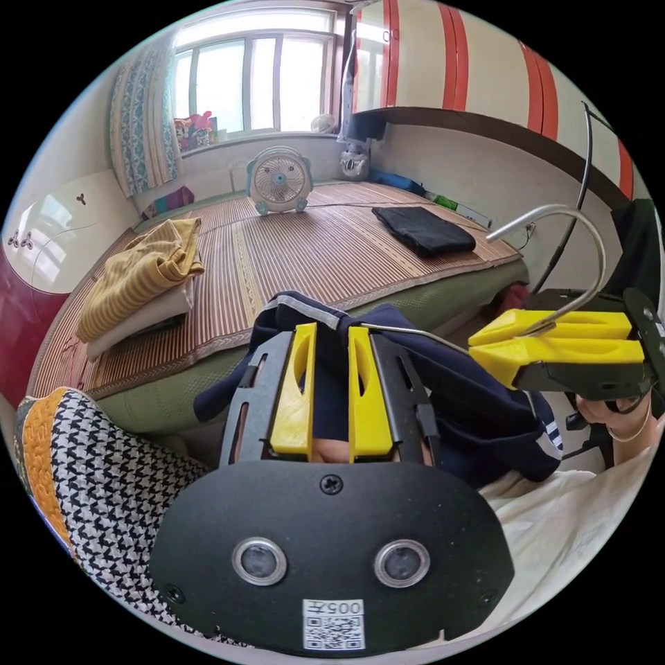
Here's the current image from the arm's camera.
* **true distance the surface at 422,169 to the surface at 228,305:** 1722 millimeters.
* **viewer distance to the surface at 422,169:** 1105 millimeters.
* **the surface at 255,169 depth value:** 566 millimeters.
